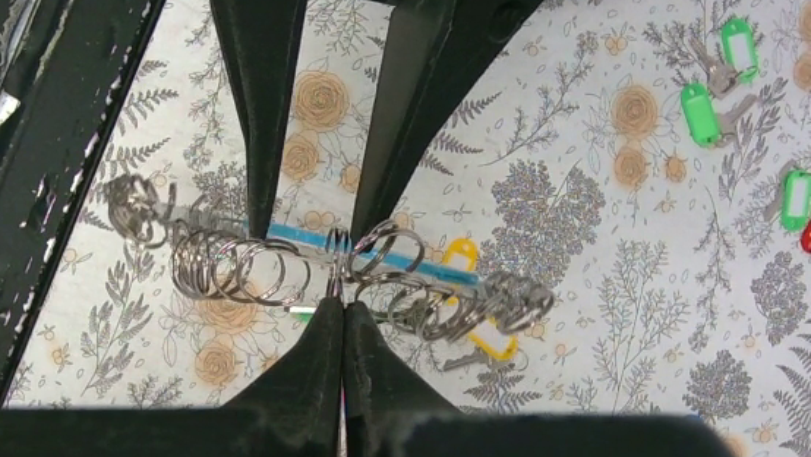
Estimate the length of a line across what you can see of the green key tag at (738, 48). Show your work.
Physical span ≈ 4.9 cm
Opposite edges: (733, 19), (745, 83)
Apparent span = √((745 − 733)² + (83 − 19)²) = 65 px
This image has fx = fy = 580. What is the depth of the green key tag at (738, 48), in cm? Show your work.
Depth = focal length × physical span / apparent span = 580 × 4.9 / 65 = 43.7 cm
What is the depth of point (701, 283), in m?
0.446
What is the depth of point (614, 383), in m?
0.436
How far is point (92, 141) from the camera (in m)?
0.359
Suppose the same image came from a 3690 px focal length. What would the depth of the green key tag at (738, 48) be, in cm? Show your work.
Depth = focal length × physical span / apparent span = 3690 × 4.9 / 65 = 278.2 cm
